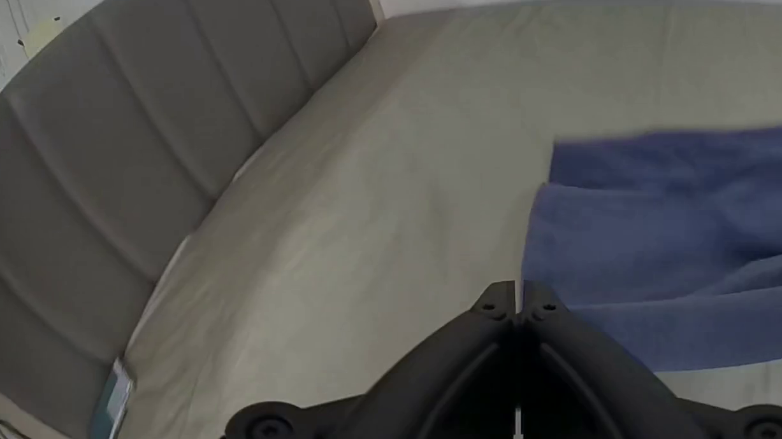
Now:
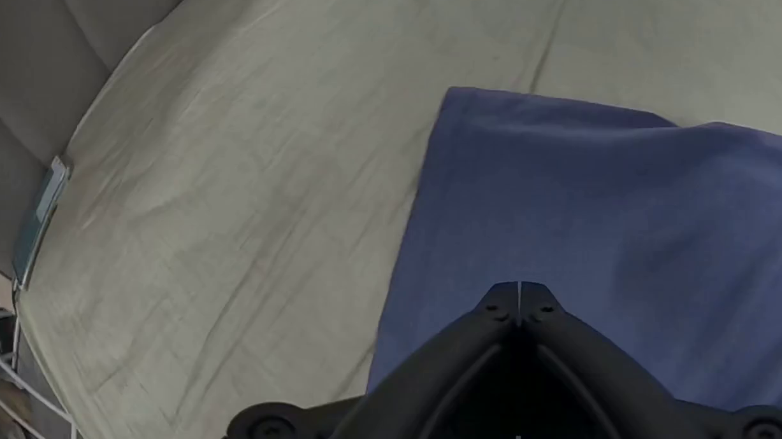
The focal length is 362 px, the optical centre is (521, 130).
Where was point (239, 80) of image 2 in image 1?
[279, 345]
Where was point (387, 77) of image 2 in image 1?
hidden
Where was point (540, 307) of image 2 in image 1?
on the gripper
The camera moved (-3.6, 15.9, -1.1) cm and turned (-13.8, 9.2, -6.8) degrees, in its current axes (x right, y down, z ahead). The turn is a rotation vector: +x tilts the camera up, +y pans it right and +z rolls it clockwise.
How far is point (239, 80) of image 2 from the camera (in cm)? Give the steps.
Same point in image 1: (279, 345)
Lens distortion: too large to triangulate
Depth ≈ 26.2 cm
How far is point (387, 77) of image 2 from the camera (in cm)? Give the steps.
Same point in image 1: hidden, so can't triangulate
Depth ≈ 27.0 cm
